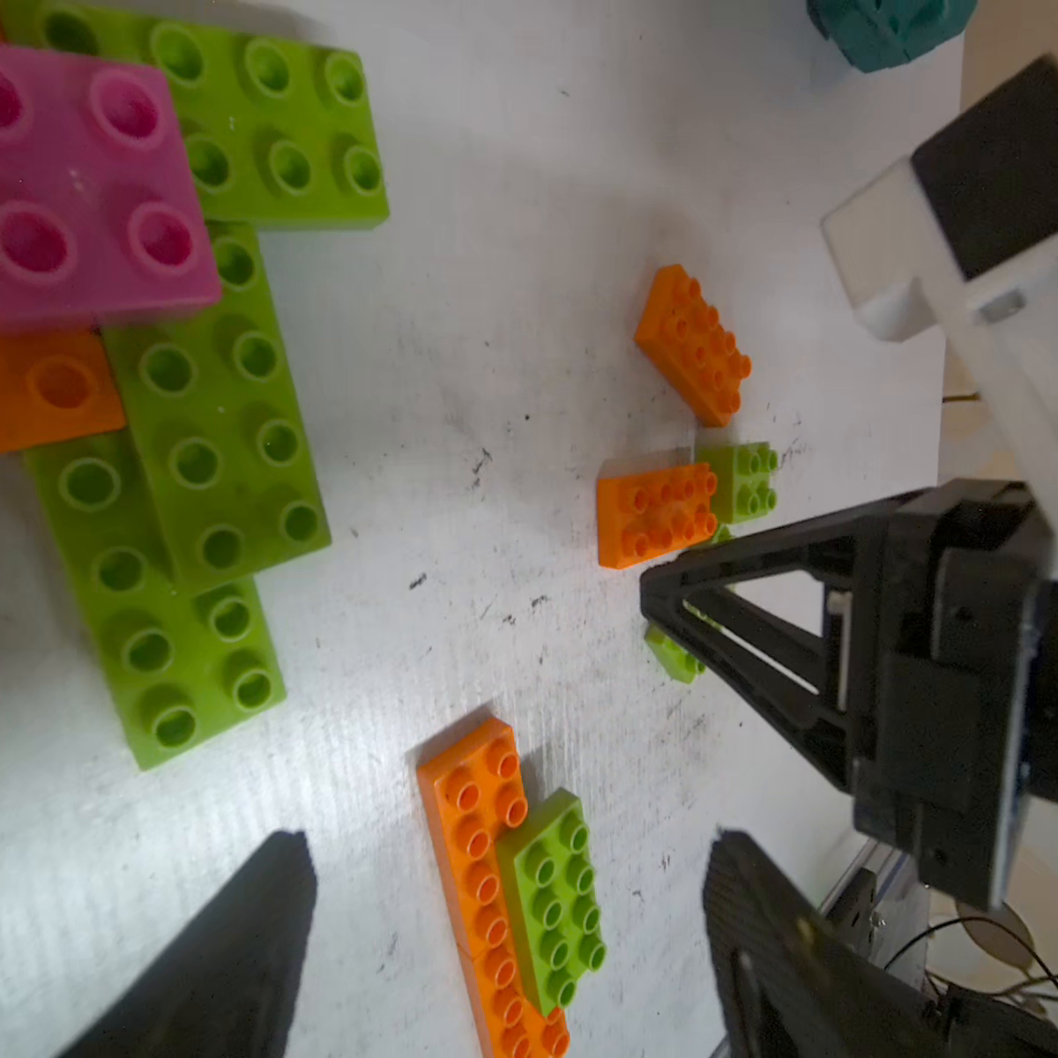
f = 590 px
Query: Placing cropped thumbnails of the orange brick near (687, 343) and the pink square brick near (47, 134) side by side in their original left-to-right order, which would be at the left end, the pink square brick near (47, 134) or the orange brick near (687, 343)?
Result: the pink square brick
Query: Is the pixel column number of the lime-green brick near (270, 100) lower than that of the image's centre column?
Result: yes
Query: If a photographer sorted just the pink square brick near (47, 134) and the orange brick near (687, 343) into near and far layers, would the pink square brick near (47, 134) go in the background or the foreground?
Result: the foreground
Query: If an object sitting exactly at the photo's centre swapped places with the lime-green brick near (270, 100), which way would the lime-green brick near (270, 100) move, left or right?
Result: right
